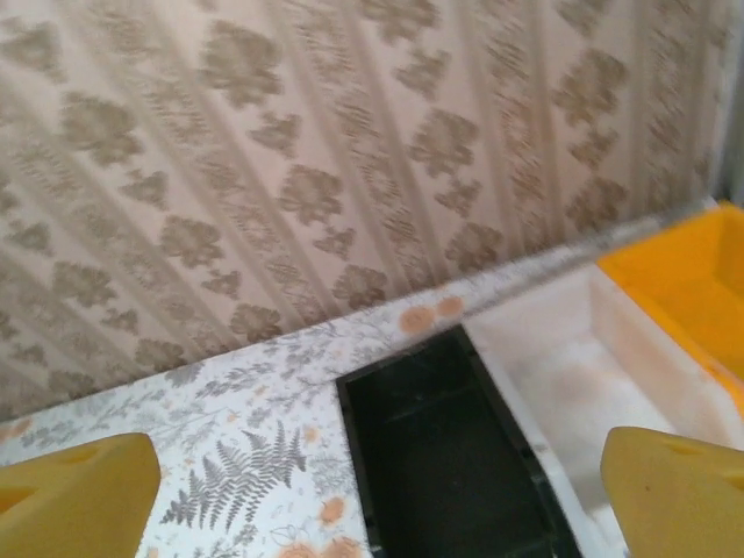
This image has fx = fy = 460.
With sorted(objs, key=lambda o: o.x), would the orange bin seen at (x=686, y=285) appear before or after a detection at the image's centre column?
after
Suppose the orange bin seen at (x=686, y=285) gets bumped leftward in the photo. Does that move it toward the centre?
yes
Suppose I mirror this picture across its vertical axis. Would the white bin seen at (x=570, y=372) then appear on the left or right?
left
